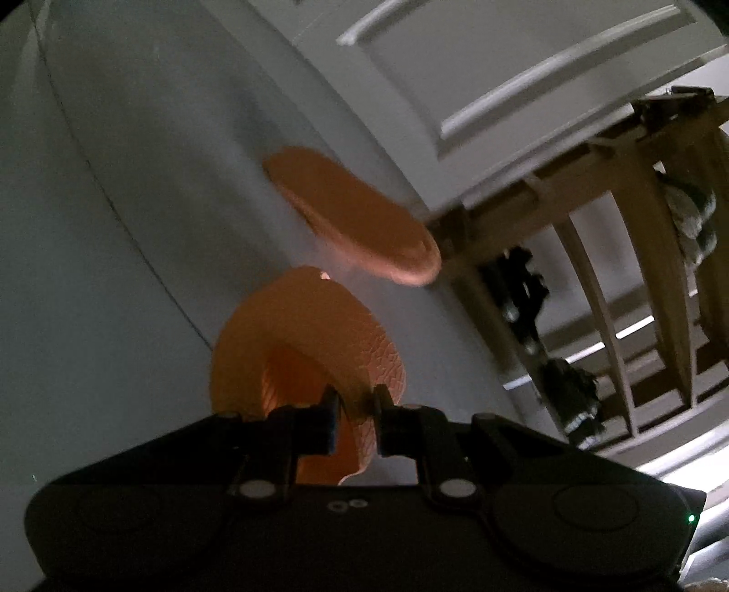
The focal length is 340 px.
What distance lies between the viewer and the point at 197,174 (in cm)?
30.1

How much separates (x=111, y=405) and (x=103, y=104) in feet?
0.98

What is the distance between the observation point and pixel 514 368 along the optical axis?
0.81 metres

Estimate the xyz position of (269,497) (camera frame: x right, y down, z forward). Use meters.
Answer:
(-0.017, 0.036, 0.056)

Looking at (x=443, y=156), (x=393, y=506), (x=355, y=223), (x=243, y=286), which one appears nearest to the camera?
(x=393, y=506)

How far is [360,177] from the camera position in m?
0.58

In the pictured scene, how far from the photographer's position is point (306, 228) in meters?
0.41

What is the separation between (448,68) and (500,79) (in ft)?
0.28

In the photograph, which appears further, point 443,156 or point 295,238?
point 443,156

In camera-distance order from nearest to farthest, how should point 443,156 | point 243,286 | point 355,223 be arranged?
point 243,286
point 355,223
point 443,156

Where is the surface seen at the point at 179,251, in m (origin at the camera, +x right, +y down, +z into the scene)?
(-0.149, -0.048, 0.250)

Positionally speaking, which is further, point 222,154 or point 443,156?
point 443,156

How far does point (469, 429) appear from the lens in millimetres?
93

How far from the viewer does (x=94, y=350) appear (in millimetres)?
164

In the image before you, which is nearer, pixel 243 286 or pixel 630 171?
pixel 243 286

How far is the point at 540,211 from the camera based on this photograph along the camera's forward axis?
0.47m

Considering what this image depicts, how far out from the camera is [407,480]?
0.34 meters

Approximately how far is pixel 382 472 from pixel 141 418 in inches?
9.24

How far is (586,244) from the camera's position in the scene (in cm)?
79.8

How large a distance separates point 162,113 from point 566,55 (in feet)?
1.91

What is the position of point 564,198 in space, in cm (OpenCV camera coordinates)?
(32.8, -17.8, 44.8)

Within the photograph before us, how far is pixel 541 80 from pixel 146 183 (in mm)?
554

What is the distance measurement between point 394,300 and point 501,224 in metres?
0.23
